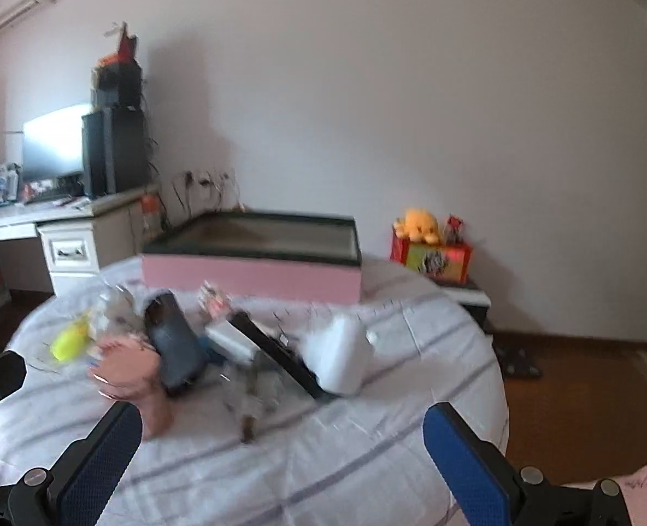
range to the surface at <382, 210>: 1492 mm.
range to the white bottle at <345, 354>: 227 mm.
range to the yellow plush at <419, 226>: 1316 mm.
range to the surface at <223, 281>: 394 mm.
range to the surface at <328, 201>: 1482 mm.
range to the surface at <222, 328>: 266 mm.
